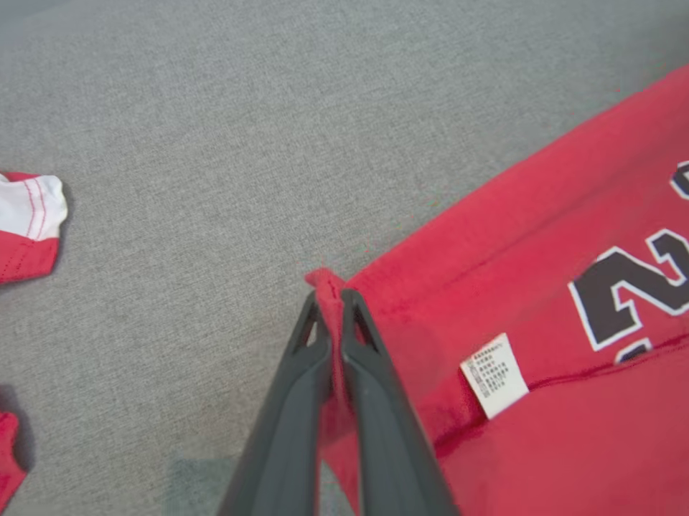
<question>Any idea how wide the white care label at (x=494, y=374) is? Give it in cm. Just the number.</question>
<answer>2.5</answer>
